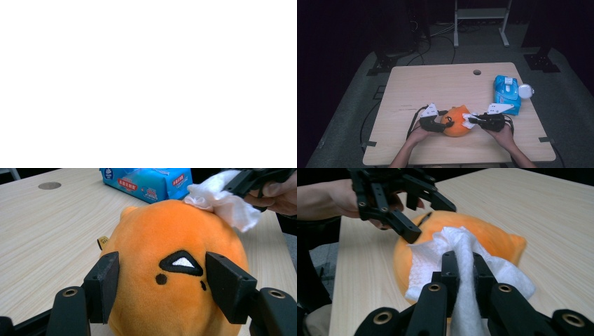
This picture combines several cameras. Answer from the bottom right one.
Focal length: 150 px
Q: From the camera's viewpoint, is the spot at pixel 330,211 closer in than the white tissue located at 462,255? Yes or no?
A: No
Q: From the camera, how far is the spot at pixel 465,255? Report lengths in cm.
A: 9.3 cm
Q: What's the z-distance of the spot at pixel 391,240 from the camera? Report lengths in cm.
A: 30.5 cm
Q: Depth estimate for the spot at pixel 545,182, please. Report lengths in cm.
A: 43.0 cm
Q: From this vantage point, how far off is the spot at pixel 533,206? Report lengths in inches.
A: 13.4 in
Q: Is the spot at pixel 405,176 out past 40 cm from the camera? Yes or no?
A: No
